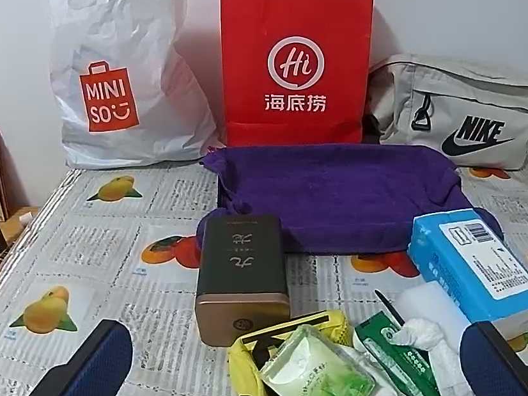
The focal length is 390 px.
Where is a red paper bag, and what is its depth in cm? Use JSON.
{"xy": [295, 45], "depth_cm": 55.0}
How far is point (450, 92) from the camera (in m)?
0.595
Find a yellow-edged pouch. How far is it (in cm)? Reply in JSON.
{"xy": [245, 375], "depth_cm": 28.9}
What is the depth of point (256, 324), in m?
0.330
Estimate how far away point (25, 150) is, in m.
0.725
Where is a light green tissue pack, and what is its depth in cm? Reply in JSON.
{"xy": [312, 375], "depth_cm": 26.8}
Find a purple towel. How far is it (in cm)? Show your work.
Location: (337, 198)
Edges: (218, 198), (466, 198)
Size in the image = 466 - 218 = 248 px
Physical size: about 33.8 cm
Depth = focal length * physical size / size in the image = 390 * 33.8 / 248 = 53.2 cm
